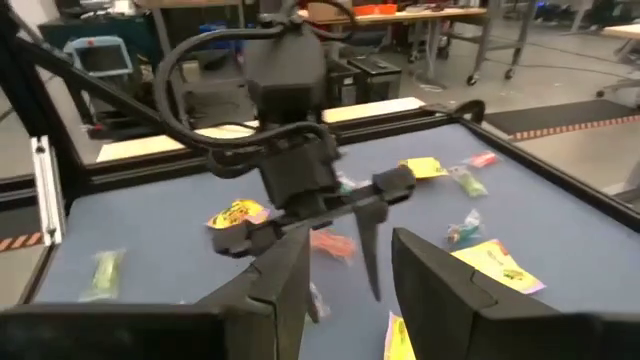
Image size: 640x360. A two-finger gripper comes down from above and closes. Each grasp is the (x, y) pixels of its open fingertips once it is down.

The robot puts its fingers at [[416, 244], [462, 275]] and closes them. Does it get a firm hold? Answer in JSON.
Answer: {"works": false, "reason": "misses"}

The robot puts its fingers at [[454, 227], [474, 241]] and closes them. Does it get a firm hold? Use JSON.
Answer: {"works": true}

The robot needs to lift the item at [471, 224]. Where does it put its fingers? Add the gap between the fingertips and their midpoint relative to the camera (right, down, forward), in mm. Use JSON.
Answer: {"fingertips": [[450, 221], [480, 243]], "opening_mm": 48, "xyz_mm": [185, 66, 420]}

